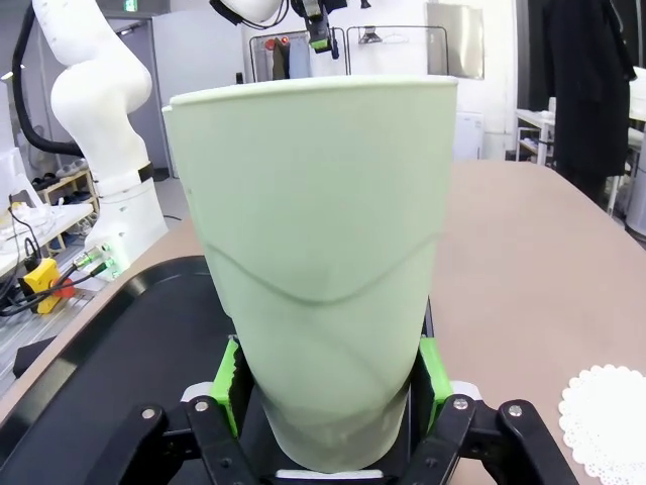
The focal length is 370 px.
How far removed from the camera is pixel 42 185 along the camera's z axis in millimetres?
2088

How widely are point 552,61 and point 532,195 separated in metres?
1.826

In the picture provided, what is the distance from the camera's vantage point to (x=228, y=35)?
131.57 inches

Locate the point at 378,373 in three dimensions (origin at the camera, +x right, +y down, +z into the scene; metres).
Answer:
(0.015, 0.036, 0.104)

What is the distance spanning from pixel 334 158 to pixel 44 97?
3413mm

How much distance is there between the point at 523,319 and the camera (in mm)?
245

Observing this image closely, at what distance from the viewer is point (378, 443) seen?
13.3cm

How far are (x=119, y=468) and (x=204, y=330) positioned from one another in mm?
191

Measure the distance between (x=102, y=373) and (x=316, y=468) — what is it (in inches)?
6.71

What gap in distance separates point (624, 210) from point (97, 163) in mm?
3465

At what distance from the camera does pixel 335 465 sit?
13.6cm

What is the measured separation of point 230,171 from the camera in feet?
0.220

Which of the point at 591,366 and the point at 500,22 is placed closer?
the point at 591,366

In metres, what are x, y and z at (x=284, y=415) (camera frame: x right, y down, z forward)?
(-0.016, 0.058, 0.122)

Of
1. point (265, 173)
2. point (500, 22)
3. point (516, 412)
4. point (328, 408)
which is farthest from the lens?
point (500, 22)

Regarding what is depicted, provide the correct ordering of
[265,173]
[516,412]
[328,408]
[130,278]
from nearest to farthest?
[265,173] < [516,412] < [328,408] < [130,278]

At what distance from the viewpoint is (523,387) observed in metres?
0.190

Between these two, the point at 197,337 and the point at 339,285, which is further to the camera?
the point at 197,337

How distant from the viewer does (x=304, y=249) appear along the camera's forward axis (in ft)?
0.244

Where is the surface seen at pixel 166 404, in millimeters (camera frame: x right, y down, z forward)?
(-97, 92, 193)

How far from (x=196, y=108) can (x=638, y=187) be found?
2990 millimetres

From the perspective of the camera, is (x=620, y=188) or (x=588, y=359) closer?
(x=588, y=359)

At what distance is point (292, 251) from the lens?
2.96 inches
